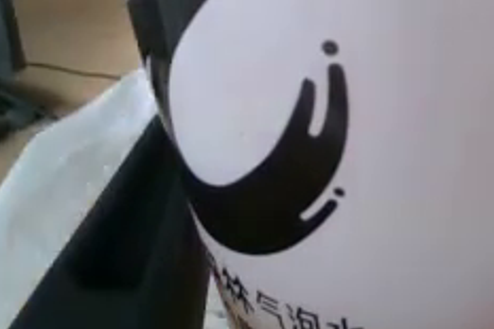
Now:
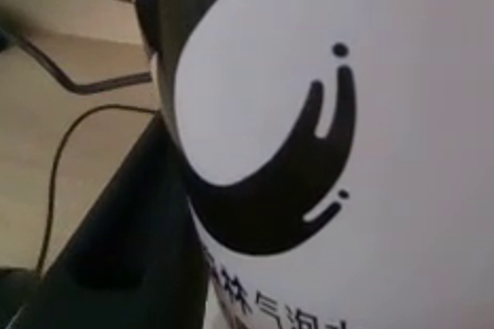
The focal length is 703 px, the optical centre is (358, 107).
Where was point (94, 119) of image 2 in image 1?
hidden
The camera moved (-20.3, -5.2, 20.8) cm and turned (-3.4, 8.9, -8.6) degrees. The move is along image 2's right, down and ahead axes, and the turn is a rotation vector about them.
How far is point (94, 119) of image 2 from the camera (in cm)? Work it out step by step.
In image 1: hidden, so can't triangulate
Depth by eye ≈ 41.1 cm
